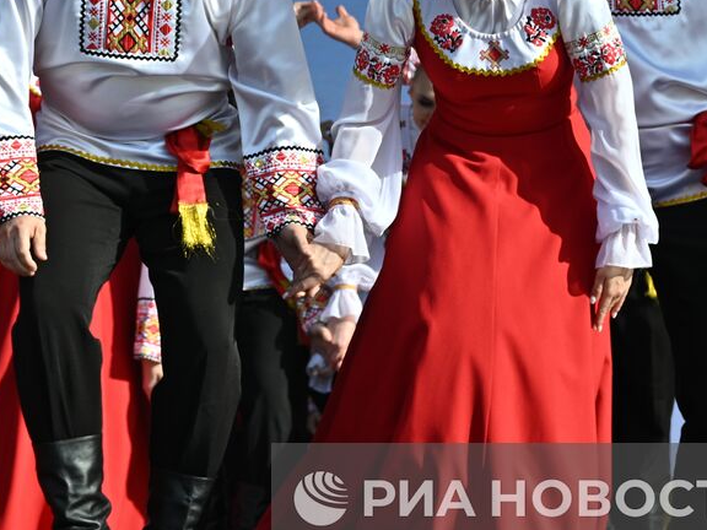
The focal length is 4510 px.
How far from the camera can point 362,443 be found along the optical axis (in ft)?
23.1

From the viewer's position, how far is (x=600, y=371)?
7211 millimetres

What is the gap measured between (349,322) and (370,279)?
0.54 metres

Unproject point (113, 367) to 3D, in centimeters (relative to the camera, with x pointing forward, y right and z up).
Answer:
(880, -47, -20)

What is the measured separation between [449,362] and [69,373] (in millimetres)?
587

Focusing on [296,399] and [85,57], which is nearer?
[85,57]

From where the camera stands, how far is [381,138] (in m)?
7.41

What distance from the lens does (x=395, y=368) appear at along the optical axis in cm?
706

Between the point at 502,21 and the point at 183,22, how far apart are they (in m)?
0.52

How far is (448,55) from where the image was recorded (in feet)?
23.6

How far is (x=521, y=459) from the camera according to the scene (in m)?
6.92

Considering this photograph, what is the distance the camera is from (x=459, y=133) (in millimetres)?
7314

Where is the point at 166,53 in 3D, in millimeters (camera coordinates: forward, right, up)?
(7083, -294, 333)

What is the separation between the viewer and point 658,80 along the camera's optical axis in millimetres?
8068

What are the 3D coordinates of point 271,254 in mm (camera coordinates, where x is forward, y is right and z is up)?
(9259, -167, 21)

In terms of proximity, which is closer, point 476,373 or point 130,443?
point 476,373

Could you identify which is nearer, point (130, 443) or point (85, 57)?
point (85, 57)

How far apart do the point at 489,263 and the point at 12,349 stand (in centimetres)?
87

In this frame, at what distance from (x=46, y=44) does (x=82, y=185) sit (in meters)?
0.24

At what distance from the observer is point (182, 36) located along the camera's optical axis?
7106 millimetres

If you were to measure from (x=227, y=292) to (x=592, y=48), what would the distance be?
27.5 inches
